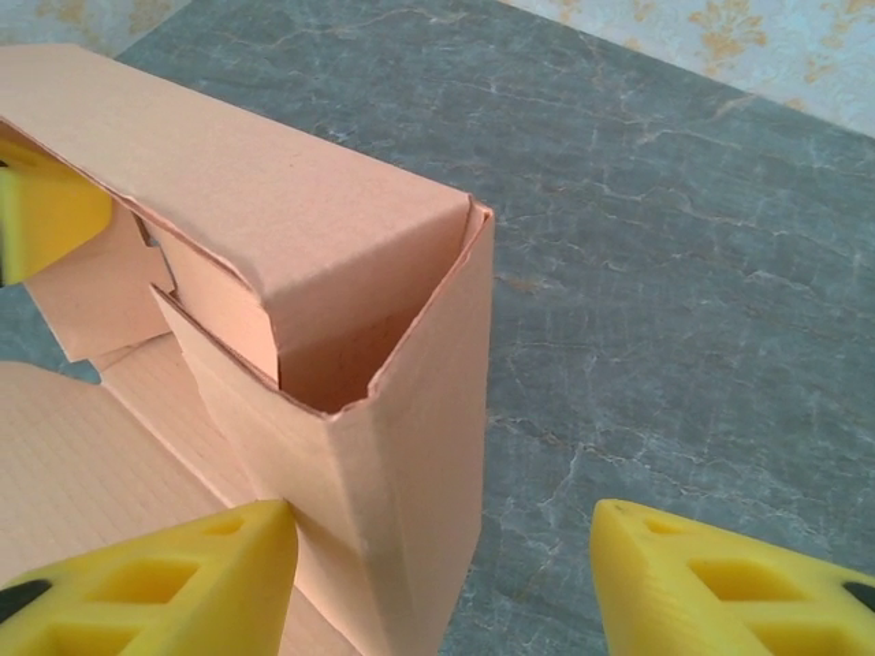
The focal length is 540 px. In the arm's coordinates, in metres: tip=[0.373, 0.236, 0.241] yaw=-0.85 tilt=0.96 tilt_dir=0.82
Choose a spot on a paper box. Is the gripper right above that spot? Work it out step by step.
Paper box: pixel (343, 274)
Spot straight below the gripper: (498, 584)
Error right in the picture: about -0.008 m
Error up in the picture: about 0.026 m
Picture right, in the arm's axes = (cos(yaw), sin(yaw)) = (cos(-0.85), sin(-0.85)) = (0.660, -0.751)
Picture up, in the arm's axes = (-sin(yaw), cos(yaw)) = (0.751, 0.660)
Move = error right * picture right + error up * picture up = -0.008 * (0.660, -0.751) + 0.026 * (0.751, 0.660) = (0.014, 0.023) m
Goal = tip + move = (0.373, 0.236) + (0.014, 0.023) = (0.387, 0.259) m
Length of the move = sqrt(0.014^2 + 0.023^2) = 0.027 m
Lined up (within 0.02 m)? 0.027 >= 0.02, so no
